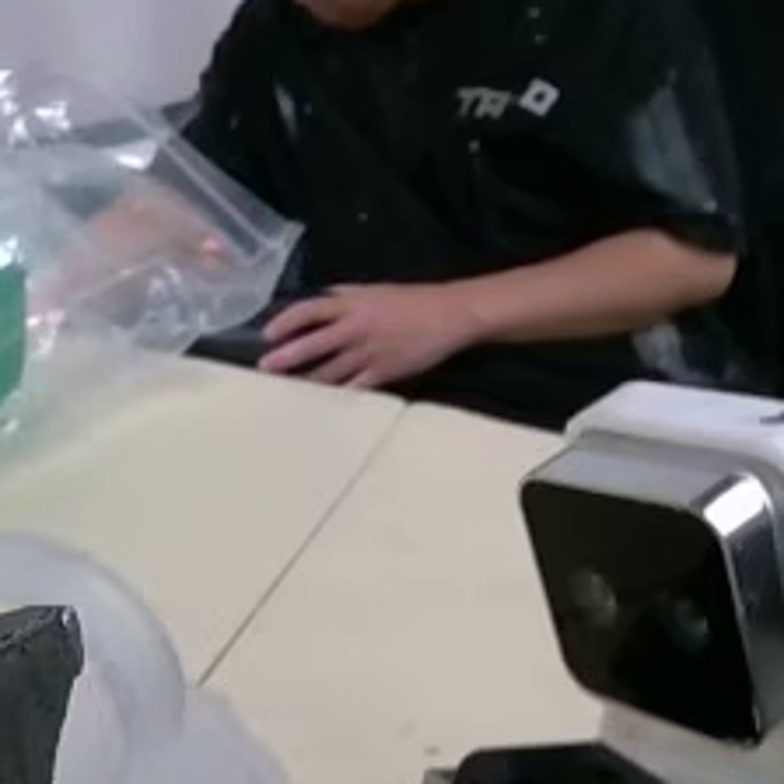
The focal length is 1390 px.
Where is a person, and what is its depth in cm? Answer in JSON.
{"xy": [442, 96], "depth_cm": 107.0}
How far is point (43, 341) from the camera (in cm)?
61.9
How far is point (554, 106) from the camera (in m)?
1.051
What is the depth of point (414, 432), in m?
0.685
